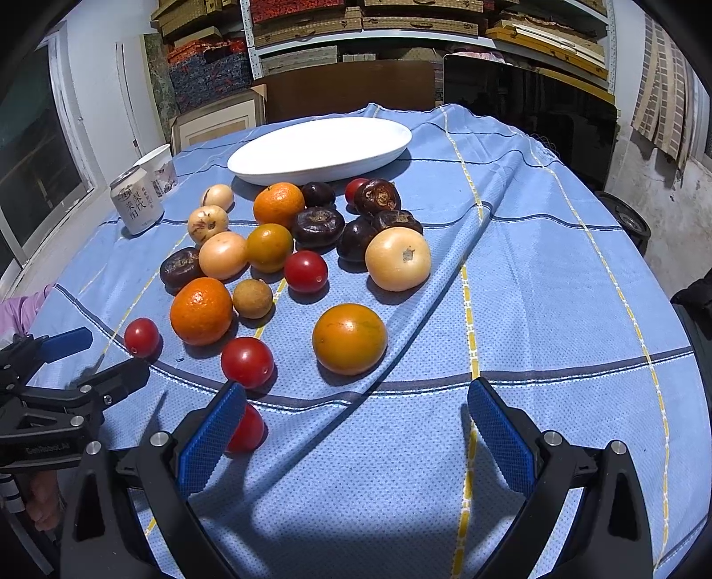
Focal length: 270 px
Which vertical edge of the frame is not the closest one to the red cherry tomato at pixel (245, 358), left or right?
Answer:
Right
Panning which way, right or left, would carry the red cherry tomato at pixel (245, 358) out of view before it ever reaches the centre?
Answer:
Right
